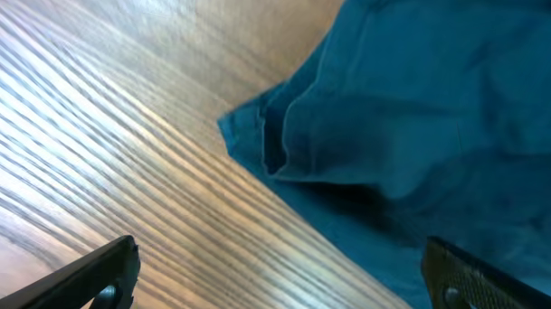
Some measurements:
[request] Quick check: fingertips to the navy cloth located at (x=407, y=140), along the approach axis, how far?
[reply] 9.2 cm
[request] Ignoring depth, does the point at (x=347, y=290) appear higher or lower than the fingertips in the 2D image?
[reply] lower
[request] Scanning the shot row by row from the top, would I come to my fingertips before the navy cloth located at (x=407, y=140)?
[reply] no
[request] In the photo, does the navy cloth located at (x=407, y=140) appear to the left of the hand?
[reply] no
